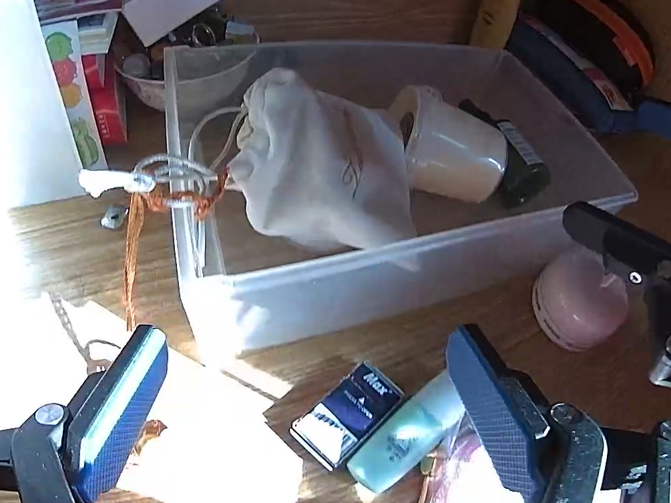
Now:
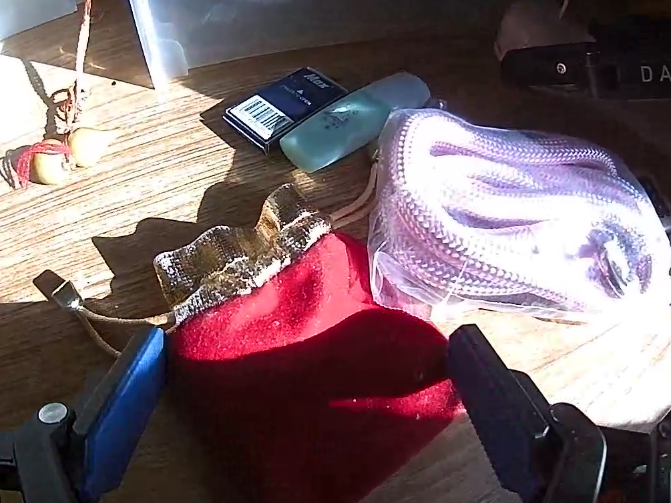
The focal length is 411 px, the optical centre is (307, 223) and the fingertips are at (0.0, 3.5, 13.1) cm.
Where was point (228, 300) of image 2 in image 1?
out of view
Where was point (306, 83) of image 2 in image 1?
[366, 388]
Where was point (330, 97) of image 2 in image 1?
[389, 406]
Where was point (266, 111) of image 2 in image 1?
[331, 427]
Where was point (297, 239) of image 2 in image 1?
out of view
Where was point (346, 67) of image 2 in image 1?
[398, 347]
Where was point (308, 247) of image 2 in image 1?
out of view
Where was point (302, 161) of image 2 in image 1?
[368, 486]
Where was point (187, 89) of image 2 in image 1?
[243, 374]
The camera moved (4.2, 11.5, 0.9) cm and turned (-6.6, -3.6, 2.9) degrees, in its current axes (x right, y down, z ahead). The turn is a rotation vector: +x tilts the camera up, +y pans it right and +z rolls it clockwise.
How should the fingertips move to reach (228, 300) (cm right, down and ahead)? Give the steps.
In image 1: out of view, so can't triangulate
Depth ≈ 11.1 cm
Right of the camera = (x − centre x) × depth ÷ focal length = (228 − 307) × 11.1 ÷ 411 = -2.1 cm
Down from the camera = (y − centre y) × depth ÷ focal length = (300 − 223) × 11.1 ÷ 411 = 2.1 cm
From the fingertips = (right, down, depth) − fingertips = (-2.1, 2.1, 11.1) − (0.0, 3.5, 13.1) = (-2.1, -1.4, -2.0) cm
Between the fingers? no
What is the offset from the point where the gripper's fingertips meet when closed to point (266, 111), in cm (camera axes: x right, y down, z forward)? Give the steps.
In image 1: (331, 427)
Lens distortion: too large to triangulate
Depth ≈ 16.4 cm
Right of the camera = (x − centre x) × depth ÷ focal length = (266 − 307) × 16.4 ÷ 411 = -1.6 cm
Down from the camera = (y − centre y) × depth ÷ focal length = (111 − 223) × 16.4 ÷ 411 = -4.5 cm
From the fingertips = (right, down, depth) − fingertips = (-1.6, -4.5, 16.4) − (0.0, 3.5, 13.1) = (-1.6, -8.0, 3.3) cm
Between the fingers? no
